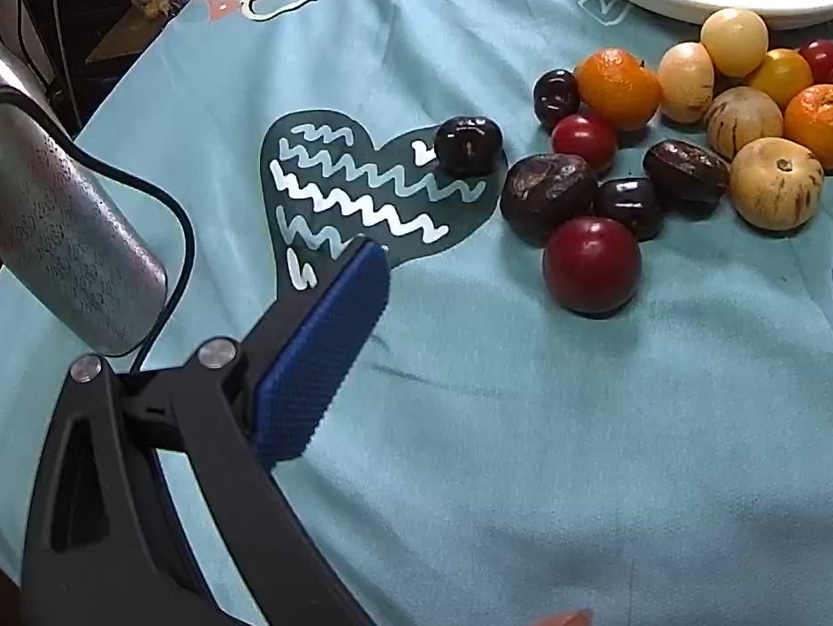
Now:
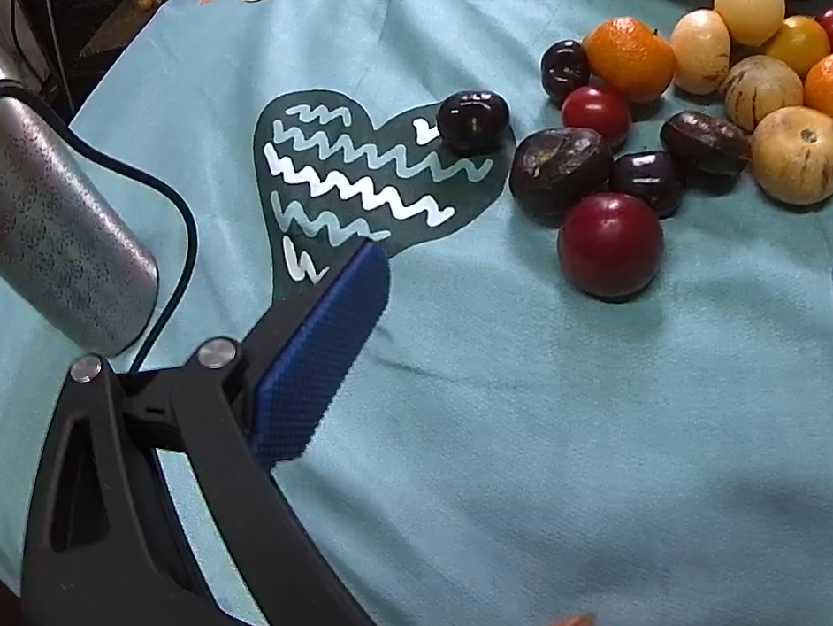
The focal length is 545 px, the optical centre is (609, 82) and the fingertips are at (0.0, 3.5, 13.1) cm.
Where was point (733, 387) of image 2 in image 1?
[704, 401]
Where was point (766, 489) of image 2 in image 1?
[732, 496]
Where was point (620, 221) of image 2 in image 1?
[601, 243]
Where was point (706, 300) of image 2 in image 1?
[681, 319]
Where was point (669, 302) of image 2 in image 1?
[646, 320]
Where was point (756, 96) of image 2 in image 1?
[736, 127]
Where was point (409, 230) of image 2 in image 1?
[406, 246]
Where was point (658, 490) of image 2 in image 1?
[630, 494]
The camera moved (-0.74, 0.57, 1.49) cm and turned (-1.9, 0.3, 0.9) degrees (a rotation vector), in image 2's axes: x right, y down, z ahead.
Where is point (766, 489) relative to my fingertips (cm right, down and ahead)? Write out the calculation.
In image 1: (732, 496)
Lens distortion: too large to triangulate
Depth by eye: about 13.7 cm
Right of the camera: about 5.2 cm
Down from the camera: about 13.4 cm
Offset = (right, down, depth) - fingertips = (5.2, 13.4, 13.7) - (0.0, 3.5, 13.1) = (5.2, 9.9, 0.6) cm
Between the fingers? no
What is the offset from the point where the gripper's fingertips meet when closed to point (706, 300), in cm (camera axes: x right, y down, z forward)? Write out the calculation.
In image 1: (681, 319)
Lens distortion: noticeable, but triangulation still works here
With the camera's turn undone = (681, 319) rotated by (1.9, -0.3, -0.9) degrees = (681, 297)
Parallax in x = 681 - 706 = -25 px
Pixels from centre = 681 - 609 = 72 px
Depth = (focal length * move right - pixels from centre * move ahead) / parallax = (545 * (-0.74) - 72 * 1.49) / (-25) = (-403.3 - 107.28) / (-25) = -510.58 / (-25) = 20.4 cm
Right of the camera: about 3.9 cm
Down from the camera: about 8.8 cm
Offset = (right, down, depth) - fingertips = (3.9, 8.8, 20.4) - (0.0, 3.5, 13.1) = (3.9, 5.3, 7.3) cm
Between the fingers? no
